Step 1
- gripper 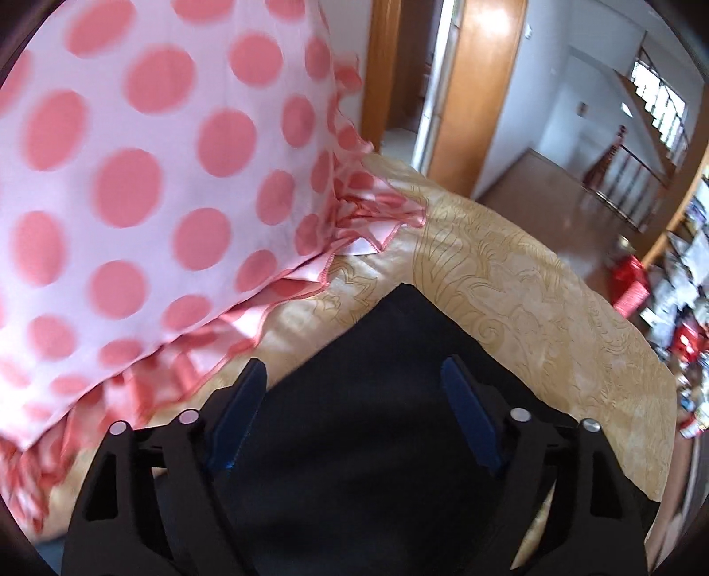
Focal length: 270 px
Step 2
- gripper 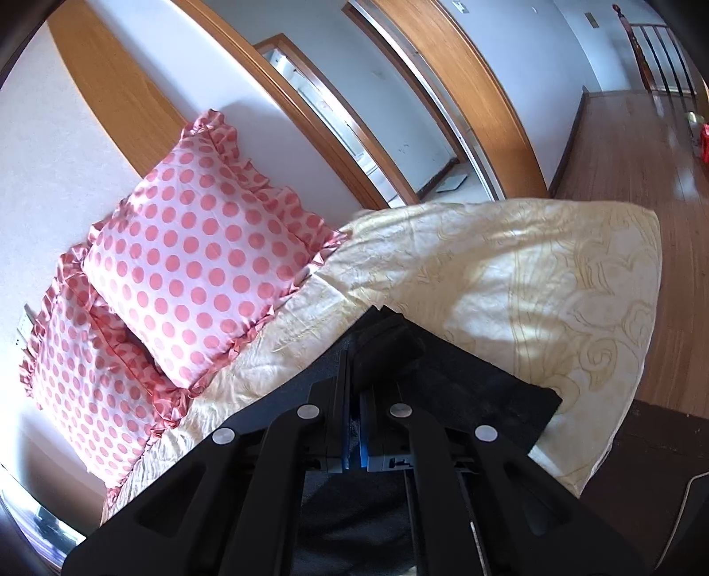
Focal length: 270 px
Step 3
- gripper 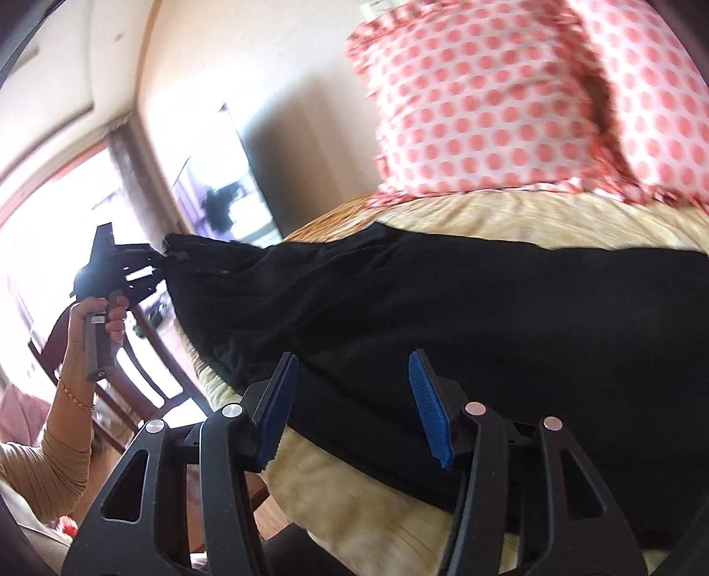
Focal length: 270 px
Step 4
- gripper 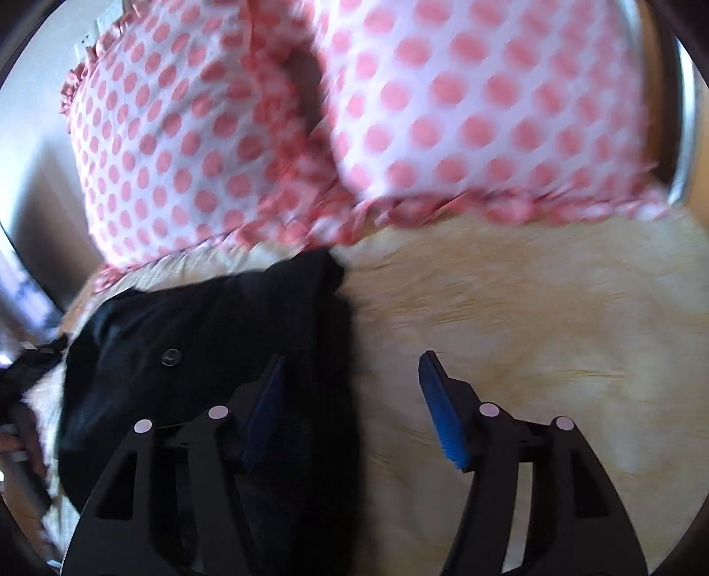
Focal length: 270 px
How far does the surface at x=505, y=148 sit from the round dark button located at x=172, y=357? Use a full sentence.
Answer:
Measured point to point, the round dark button located at x=172, y=357 and the surface at x=505, y=148 are 29.7 centimetres apart.
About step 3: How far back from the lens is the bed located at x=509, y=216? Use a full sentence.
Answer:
The scene depth at the bed located at x=509, y=216 is 29.7 centimetres.
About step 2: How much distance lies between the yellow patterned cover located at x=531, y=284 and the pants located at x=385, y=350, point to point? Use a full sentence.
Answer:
The Euclidean distance from the yellow patterned cover located at x=531, y=284 to the pants located at x=385, y=350 measures 13.0 centimetres.
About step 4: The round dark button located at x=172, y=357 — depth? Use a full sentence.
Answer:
The picture puts the round dark button located at x=172, y=357 at a depth of 14.3 centimetres.
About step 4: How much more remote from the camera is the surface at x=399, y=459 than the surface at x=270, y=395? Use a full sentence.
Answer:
Compared with the surface at x=270, y=395, the surface at x=399, y=459 is farther from the lens by 2.1 centimetres.
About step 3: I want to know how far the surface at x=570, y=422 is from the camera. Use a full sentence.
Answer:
The range from the camera to the surface at x=570, y=422 is 8.5 centimetres.
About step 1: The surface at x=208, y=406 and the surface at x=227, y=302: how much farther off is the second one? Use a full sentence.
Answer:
Along the optical axis, the surface at x=227, y=302 is offset behind the surface at x=208, y=406 by 6.7 centimetres.
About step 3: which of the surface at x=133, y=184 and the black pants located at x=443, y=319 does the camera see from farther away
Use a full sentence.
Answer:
Of the surface at x=133, y=184 and the black pants located at x=443, y=319, the camera is farther from the surface at x=133, y=184.
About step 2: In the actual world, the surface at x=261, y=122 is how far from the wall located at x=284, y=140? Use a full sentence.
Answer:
The direct distance between the surface at x=261, y=122 and the wall located at x=284, y=140 works out to 7.8 centimetres.
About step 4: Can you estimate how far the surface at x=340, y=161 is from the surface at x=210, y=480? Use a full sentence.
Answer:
Measured in 3D, the distance from the surface at x=210, y=480 to the surface at x=340, y=161 is 28.6 centimetres.
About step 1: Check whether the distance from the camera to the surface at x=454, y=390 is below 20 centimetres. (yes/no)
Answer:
yes
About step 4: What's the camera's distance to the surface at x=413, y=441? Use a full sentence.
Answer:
In camera coordinates, the surface at x=413, y=441 has a depth of 11.6 centimetres.
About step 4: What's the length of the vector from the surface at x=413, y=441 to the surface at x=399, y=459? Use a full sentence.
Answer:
In the real scene, the surface at x=413, y=441 and the surface at x=399, y=459 are separated by 1.2 centimetres, point to point.
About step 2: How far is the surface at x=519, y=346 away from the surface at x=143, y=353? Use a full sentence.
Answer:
The vector from the surface at x=519, y=346 to the surface at x=143, y=353 has a length of 68.3 centimetres.
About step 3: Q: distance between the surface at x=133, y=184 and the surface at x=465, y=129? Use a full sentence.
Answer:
The surface at x=133, y=184 and the surface at x=465, y=129 sit about 361.9 centimetres from each other.
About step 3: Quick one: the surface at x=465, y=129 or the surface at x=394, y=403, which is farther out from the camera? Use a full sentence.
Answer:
Out of the surface at x=394, y=403 and the surface at x=465, y=129, the one further from the camera is the surface at x=465, y=129.
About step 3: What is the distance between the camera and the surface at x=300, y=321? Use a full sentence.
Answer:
Along the camera's viewing axis, the surface at x=300, y=321 is 24.7 centimetres out.
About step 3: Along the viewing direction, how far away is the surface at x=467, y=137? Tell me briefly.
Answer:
The depth of the surface at x=467, y=137 is 38.0 centimetres.
